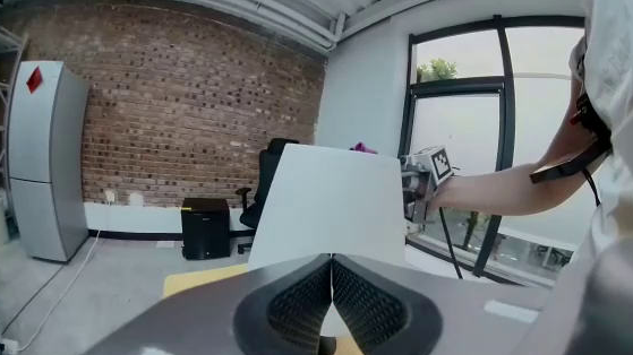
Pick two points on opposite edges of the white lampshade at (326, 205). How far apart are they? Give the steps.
Actual size: about 15.6 cm
Edge pixels: (264, 207), (402, 204)
Size in the image = sqrt((402 - 264)^2 + (207 - 204)^2) = 138 px
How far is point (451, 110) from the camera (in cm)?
124.8
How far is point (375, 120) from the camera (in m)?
1.562
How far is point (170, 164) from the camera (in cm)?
130.8
